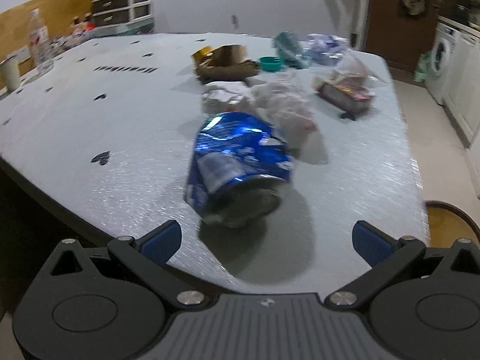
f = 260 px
Determine the physical width of the crushed blue can @ column 238, row 168. Use centimetres.
8.0
Which is further off, the crushed blue can @ column 238, row 168 or the brown box @ column 226, row 62?
brown box
In this image, which is closer: the teal lid @ column 271, row 63 or the pale table @ column 94, row 117?
pale table
